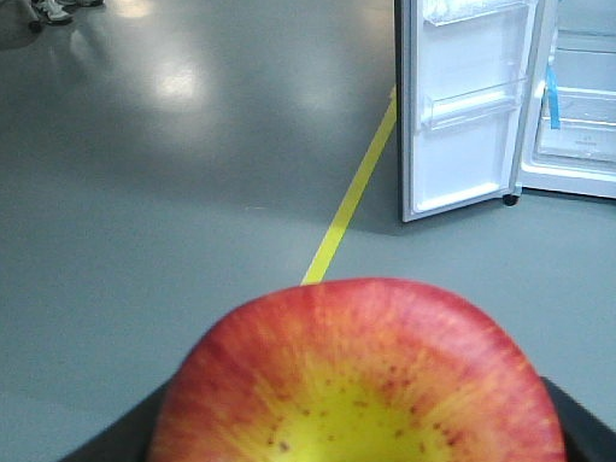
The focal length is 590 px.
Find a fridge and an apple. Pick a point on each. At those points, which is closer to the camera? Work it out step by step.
Fridge: pixel (535, 93), depth ≈ 169.2 cm
Apple: pixel (356, 426), depth ≈ 8.7 cm
Compare the depths: 8.7 < 169.2
Answer: apple
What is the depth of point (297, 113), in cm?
241.6
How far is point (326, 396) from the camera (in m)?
0.087
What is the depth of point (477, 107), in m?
1.586
